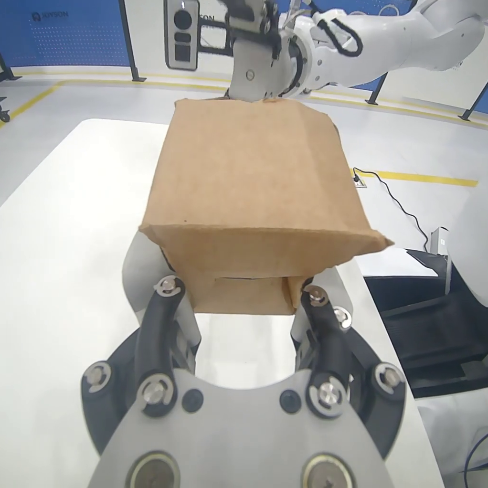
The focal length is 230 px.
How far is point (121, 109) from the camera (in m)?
2.07
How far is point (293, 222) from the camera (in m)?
0.07
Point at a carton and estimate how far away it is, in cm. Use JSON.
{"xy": [254, 184], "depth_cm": 7.7}
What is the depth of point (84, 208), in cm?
37.8
